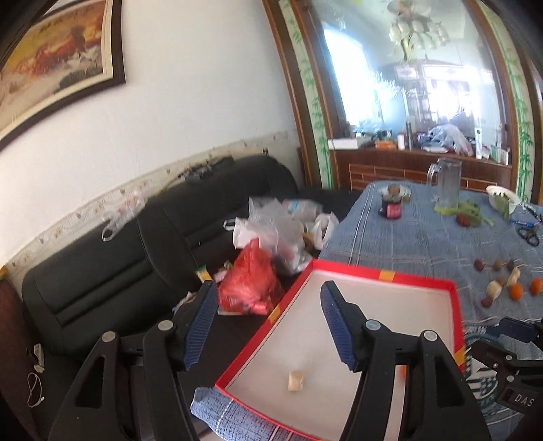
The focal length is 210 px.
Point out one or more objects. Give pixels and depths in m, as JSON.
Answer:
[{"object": "black sofa", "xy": [143, 258], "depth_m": 0.819}]

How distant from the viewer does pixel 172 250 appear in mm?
890

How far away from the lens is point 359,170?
1.211m

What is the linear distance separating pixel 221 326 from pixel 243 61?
173.0 centimetres

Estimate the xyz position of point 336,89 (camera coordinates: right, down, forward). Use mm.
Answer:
(489, -1025, 1223)

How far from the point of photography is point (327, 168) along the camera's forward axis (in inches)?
61.20

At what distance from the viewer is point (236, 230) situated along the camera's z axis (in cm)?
100.9

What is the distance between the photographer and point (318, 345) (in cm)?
23.2

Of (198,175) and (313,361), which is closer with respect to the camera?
(313,361)

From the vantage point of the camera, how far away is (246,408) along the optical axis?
164 millimetres

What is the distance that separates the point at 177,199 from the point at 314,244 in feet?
2.284

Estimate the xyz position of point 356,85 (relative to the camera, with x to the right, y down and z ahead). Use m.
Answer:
(0.616, -1.023, 1.137)

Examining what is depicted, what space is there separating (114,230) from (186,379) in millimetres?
684

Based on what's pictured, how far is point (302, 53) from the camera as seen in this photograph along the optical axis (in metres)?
1.116

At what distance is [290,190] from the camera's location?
1386 millimetres

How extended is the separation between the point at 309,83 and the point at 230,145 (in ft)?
2.452

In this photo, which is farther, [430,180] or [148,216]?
[148,216]

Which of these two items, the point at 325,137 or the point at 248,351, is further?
the point at 325,137
